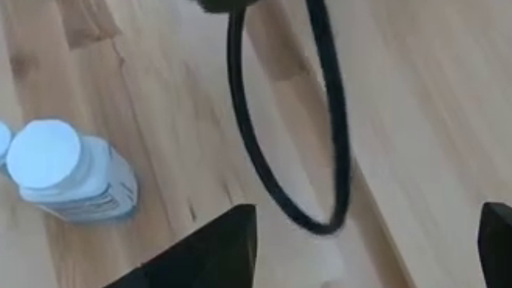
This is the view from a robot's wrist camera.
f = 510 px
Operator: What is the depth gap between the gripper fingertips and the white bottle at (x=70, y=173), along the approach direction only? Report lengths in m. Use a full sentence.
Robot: To be level with the white bottle at (x=70, y=173), the gripper must still advance 0.145 m.
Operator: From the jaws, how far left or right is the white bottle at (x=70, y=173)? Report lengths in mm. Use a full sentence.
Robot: The lateral move that lines the hand up with the white bottle at (x=70, y=173) is 145 mm left.
